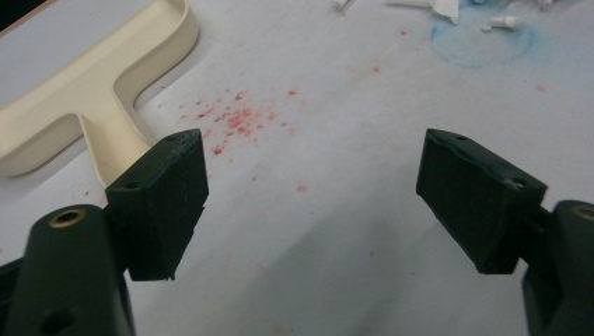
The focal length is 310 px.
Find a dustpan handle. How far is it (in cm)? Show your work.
Position in the image: (105, 119)
Edges: (14, 176), (190, 51)
Size in the image = sqrt((190 - 14)^2 + (176 - 51)^2) = 216 px
True size: about 13.6 cm
Distance = focal length * true size / size in the image = 310 * 13.6 / 216 = 19.5 cm
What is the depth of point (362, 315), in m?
0.11
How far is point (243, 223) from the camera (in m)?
0.14
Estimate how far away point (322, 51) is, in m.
0.18
